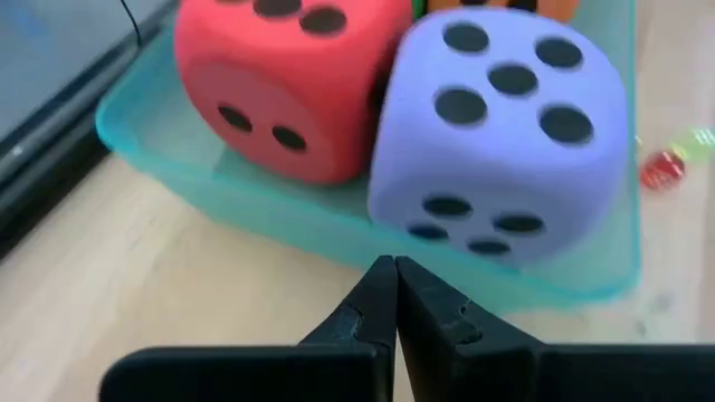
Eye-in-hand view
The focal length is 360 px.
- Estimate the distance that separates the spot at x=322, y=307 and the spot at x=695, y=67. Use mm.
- 285mm.
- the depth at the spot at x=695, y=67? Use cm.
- 23.7cm.
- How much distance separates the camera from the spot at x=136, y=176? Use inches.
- 7.5in.
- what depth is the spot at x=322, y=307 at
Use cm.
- 16.3cm.
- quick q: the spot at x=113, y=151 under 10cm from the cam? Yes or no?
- No.
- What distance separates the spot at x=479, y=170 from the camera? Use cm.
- 9.8cm.
